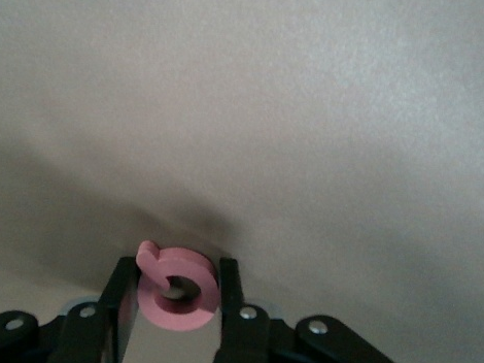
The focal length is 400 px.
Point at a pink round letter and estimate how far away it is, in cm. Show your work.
Pixel: (184, 309)
Endpoints: (178, 248), (178, 330)
Span in the image = 330 - 248 = 82 px
Real span ≈ 3.0 cm
Depth = focal length * real span / span in the image = 400 * 3.0 / 82 = 14.6 cm
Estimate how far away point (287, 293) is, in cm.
15.9
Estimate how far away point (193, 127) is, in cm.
13.9
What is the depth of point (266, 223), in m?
0.15
